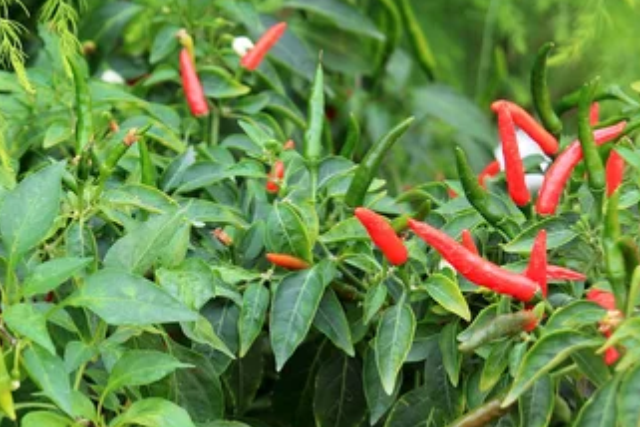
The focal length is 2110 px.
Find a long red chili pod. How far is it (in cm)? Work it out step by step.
Position in the image: (475, 264)
Edge pixels: (409, 226), (531, 298)
Span in the image = sqrt((531 - 409)**2 + (298 - 226)**2) = 142 px
Actual span ~ 6.3 cm
Depth = focal length * actual span / span in the image = 2110 * 6.3 / 142 = 93.6 cm
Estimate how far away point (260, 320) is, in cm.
101.1
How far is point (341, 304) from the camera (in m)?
1.058
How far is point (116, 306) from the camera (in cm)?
93.5
